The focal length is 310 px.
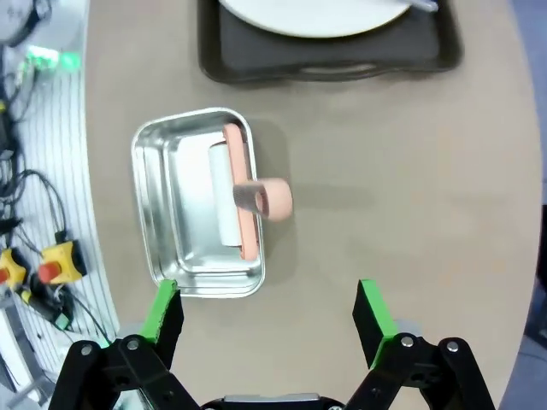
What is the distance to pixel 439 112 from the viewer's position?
0.295 meters

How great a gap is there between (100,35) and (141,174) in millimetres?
238

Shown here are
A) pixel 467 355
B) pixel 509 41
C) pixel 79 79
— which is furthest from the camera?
pixel 79 79

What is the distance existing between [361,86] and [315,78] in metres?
0.059

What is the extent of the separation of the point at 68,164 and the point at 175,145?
36.0 cm

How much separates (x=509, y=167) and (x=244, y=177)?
30.6cm

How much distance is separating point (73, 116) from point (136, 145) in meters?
0.368

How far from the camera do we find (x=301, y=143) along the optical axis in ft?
1.063

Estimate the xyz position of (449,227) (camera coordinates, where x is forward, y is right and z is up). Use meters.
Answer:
(0.311, 0.198, -0.019)

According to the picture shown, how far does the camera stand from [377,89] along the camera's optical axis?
11.92 inches

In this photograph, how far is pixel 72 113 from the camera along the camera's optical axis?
0.513 metres

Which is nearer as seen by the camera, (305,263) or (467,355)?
(467,355)

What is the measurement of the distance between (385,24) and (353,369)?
419 mm

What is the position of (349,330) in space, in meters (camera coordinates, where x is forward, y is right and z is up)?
(0.347, 0.091, -0.144)

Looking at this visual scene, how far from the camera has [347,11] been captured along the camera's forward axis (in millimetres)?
276

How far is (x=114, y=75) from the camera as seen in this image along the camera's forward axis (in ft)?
1.124

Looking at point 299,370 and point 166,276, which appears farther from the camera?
point 299,370

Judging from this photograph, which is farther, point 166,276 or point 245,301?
point 245,301

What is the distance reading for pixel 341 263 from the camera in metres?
0.336

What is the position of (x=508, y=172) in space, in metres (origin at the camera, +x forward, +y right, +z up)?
(0.289, 0.275, 0.046)

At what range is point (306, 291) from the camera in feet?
1.138

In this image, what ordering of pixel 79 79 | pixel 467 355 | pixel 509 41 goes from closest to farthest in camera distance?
1. pixel 467 355
2. pixel 509 41
3. pixel 79 79

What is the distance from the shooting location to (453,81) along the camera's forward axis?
0.286m
